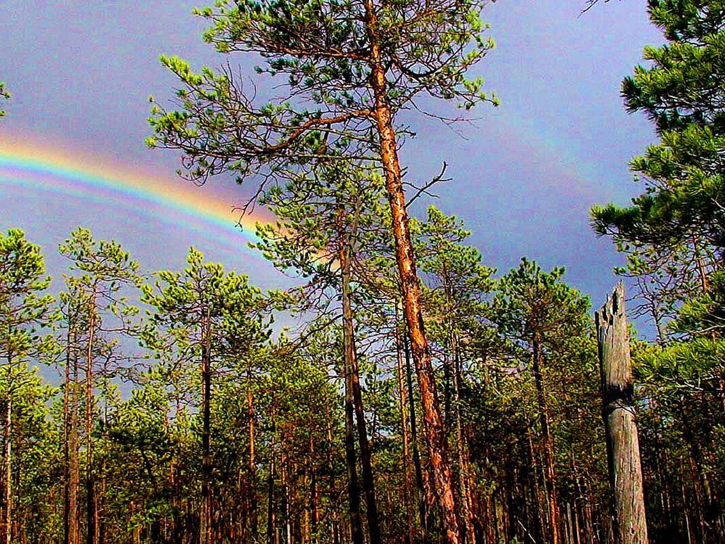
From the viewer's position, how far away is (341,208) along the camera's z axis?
33.8ft

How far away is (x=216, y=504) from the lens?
34.7 metres

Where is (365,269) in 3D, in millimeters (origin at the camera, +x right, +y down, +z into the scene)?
(52, -46, 10398)

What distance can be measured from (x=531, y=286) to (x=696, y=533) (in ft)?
68.2

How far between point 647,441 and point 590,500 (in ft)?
13.6

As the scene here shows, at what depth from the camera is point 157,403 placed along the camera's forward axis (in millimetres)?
28125

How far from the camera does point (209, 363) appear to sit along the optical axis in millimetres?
21203

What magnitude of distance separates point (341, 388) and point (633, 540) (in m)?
20.5

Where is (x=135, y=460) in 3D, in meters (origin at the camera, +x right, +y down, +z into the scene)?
(-10.65, 8.85, 28.61)

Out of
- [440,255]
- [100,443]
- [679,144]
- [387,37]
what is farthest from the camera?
[100,443]

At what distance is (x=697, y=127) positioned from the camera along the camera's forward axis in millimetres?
7453

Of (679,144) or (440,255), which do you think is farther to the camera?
(440,255)

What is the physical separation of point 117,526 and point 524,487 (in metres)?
27.7

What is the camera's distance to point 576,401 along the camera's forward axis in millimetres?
19125

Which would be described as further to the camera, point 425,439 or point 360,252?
point 360,252

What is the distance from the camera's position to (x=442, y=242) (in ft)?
63.7

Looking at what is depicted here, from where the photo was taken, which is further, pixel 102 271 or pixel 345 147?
pixel 102 271

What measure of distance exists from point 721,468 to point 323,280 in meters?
12.5

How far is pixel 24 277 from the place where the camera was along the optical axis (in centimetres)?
1845

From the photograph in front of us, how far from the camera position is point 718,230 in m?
7.49

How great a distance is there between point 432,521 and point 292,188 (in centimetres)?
1385

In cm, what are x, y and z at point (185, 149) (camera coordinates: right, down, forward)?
(-246, -171, 849)

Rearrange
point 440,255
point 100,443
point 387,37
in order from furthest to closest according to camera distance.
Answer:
point 100,443 → point 440,255 → point 387,37
